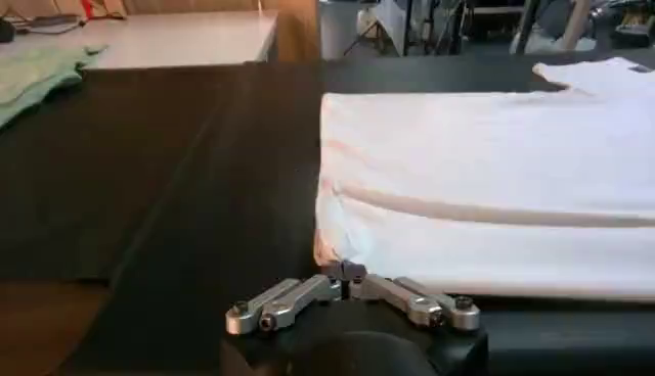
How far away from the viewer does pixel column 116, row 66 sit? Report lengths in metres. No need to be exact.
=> 0.69m, roughly.
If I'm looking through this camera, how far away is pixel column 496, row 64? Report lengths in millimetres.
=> It's roughly 607mm from the lens.
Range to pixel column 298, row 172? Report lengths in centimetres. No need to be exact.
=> It's roughly 37cm from the lens.
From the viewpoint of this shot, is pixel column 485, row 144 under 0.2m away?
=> nope
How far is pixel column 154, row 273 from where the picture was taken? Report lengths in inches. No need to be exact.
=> Roughly 11in.
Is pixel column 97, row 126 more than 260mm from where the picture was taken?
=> yep
